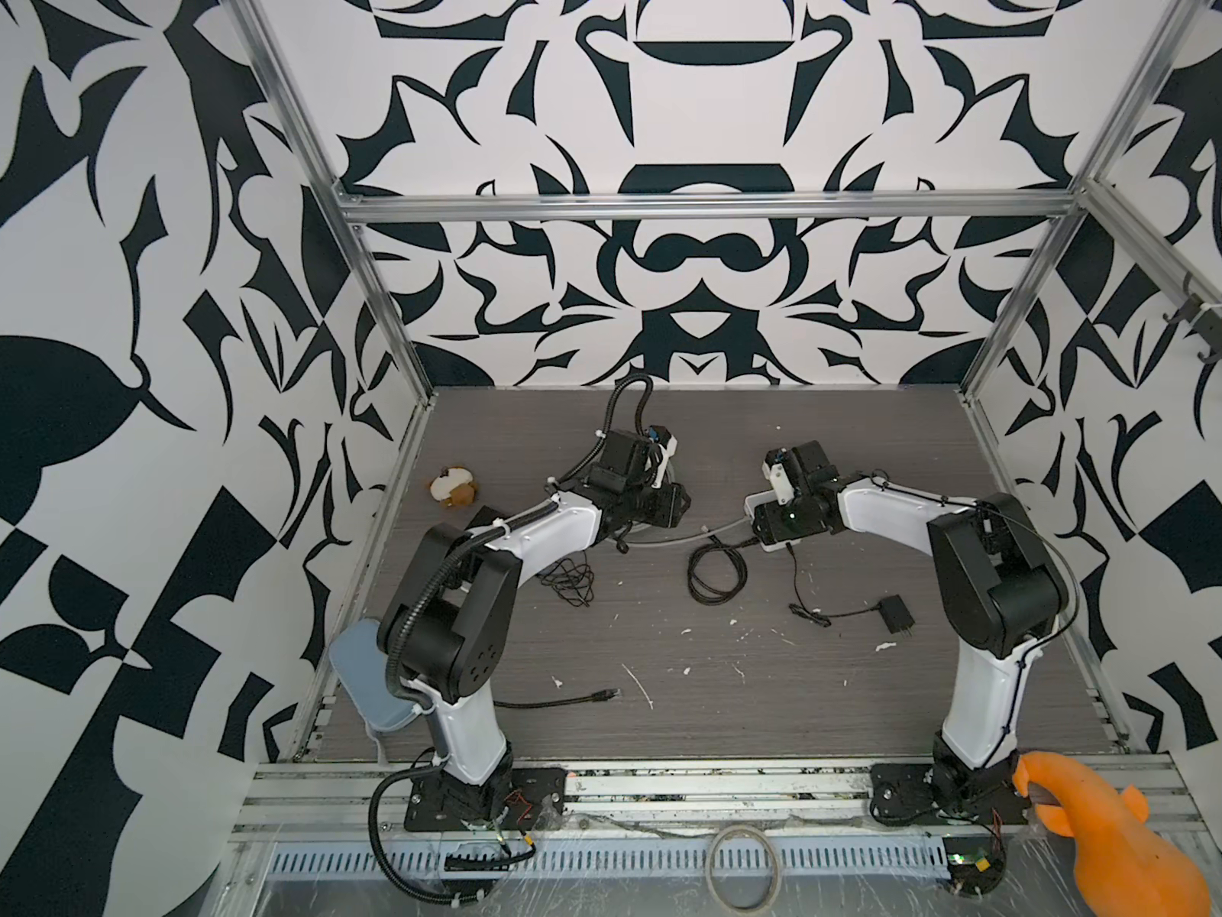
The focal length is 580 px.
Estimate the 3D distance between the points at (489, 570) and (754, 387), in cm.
90.0
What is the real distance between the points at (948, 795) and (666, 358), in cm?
88.6
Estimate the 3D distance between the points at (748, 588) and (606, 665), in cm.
26.0
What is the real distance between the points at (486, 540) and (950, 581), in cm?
43.8
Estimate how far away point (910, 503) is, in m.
0.63
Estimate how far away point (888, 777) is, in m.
0.77
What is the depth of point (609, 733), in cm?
81.9
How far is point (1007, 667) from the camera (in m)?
0.56
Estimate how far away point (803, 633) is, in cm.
90.6
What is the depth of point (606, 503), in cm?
69.0
